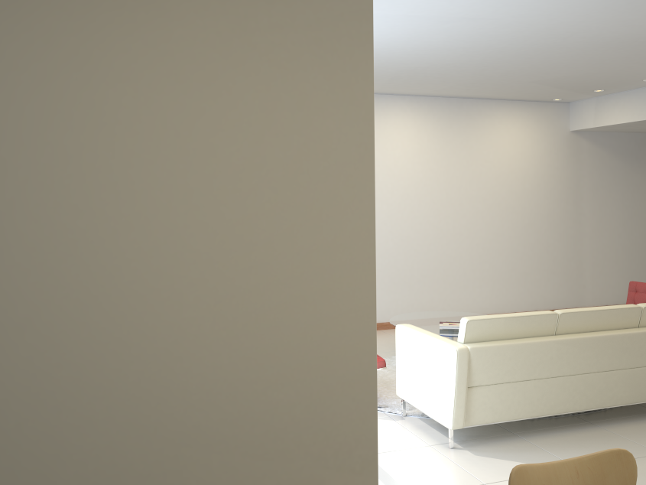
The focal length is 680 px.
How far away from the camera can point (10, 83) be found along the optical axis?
2305mm

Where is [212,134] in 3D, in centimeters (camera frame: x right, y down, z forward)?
(-42, -41, 255)

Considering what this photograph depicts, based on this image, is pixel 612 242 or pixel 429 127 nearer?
pixel 429 127

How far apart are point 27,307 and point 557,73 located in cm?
682

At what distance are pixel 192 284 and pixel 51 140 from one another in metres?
0.72

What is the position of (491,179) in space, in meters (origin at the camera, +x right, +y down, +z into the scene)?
(2.42, -0.91, 9.70)

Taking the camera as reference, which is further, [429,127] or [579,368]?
[429,127]

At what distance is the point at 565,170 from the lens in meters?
10.1

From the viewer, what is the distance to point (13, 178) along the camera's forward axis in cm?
233

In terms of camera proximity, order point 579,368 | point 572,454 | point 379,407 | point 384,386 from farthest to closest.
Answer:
point 384,386, point 379,407, point 579,368, point 572,454

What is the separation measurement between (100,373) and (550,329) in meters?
3.58

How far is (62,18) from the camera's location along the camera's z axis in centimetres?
235

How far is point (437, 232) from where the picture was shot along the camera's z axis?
9.46 meters

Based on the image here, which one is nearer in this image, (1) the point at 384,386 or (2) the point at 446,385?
(2) the point at 446,385

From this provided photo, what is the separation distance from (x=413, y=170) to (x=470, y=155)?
936 mm

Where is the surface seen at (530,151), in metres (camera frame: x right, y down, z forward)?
(3.06, -1.35, 9.89)

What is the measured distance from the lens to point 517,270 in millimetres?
9917

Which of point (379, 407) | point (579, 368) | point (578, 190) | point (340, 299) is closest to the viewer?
point (340, 299)

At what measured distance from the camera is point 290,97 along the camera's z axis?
2.64m

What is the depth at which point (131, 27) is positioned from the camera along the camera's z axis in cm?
242

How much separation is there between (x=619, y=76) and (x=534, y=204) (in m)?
2.51

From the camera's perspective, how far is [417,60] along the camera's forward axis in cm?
690

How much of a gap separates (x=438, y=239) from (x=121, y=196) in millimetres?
7396
